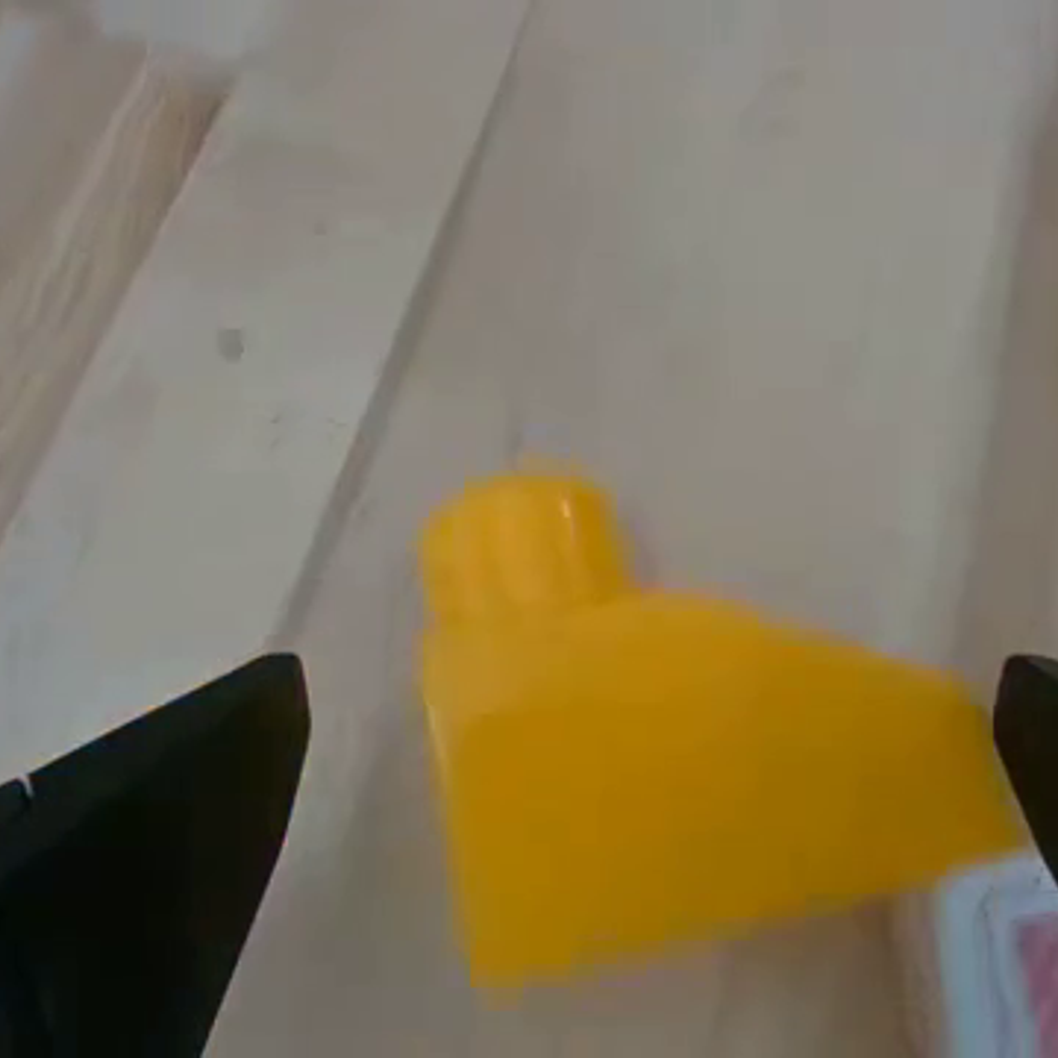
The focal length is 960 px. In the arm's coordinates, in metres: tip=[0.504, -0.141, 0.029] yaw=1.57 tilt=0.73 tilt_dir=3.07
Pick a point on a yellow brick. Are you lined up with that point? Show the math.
Yellow brick: pixel (656, 765)
Where the gripper would land if it went straight down: (664, 703)
Offset right in the image ≈ -0.002 m
Offset up in the image ≈ -0.007 m
Image right, in the arm's axes = (cos(yaw), sin(yaw)) = (cos(1.57), sin(1.57)) = (0.001, 1.000)
Image up, in the arm's axes = (-sin(yaw), cos(yaw)) = (-1.000, 0.001)
Move = offset right × image right + offset up × image up = -0.002 × (0.001, 1.000) + (-0.007) × (-1.000, 0.001) = (0.007, -0.002) m
Goal = tip + move = (0.504, -0.141) + (0.007, -0.002) = (0.511, -0.143) m
Distance to move = √(0.007² + (-0.002)²) = 0.007 m
Lined up (within 0.02 m)? 0.007 < 0.02, so yes
